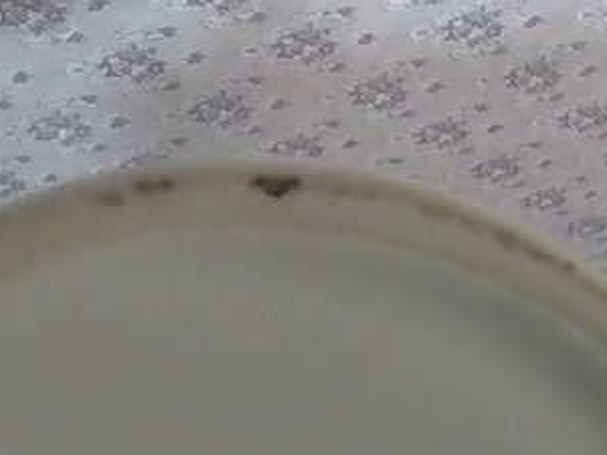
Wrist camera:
Estimate, in the real 3D scene, the distance from the point at (262, 89) to the point at (172, 118). (Unit: cm) Reply in plain English. Answer: Looks like 7.5 cm.
Can you tell how far the point at (172, 118) is from the camera (cm)? Reply in plain English. Answer: The camera is 64.0 cm from the point at (172, 118).
Distance, the point at (510, 89) to the point at (492, 57) (cm)? Reply in plain English. Answer: Approximately 4.5 cm.
depth from camera for the point at (35, 55)
(Unit: cm) Reply in plain English. Answer: Somewhere near 55.9 cm.
Next, the distance between the point at (373, 7) and the point at (35, 55). (Unit: cm) Reply in plain English. Answer: Around 24.7 cm.
What depth would a depth sensor at the camera report for the point at (525, 1) (cm)? Reply in plain English. Answer: I'd estimate 61.6 cm.
